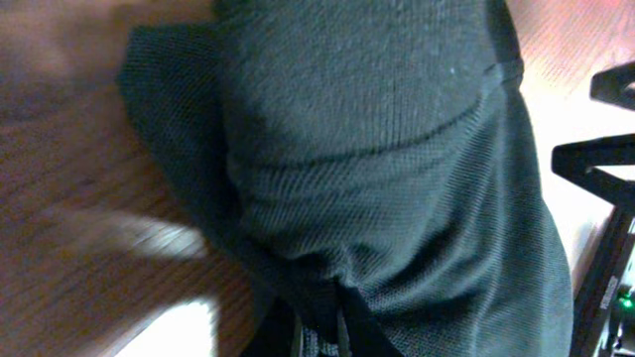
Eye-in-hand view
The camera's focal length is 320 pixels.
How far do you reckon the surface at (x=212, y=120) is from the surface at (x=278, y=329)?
58 mm

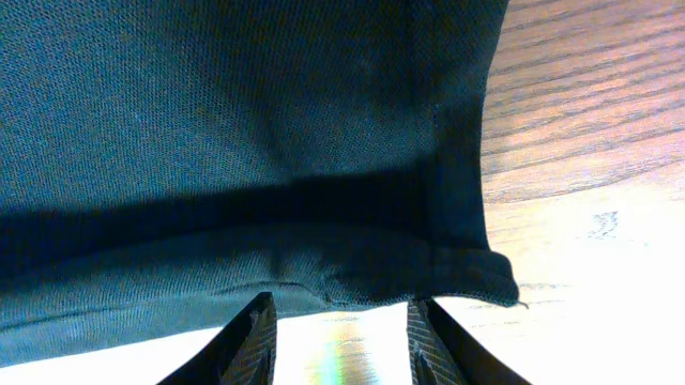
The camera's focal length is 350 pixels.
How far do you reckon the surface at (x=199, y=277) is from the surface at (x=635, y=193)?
171 mm

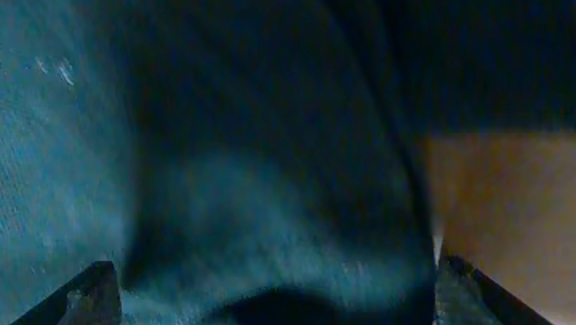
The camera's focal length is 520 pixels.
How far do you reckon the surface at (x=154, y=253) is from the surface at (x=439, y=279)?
57 mm

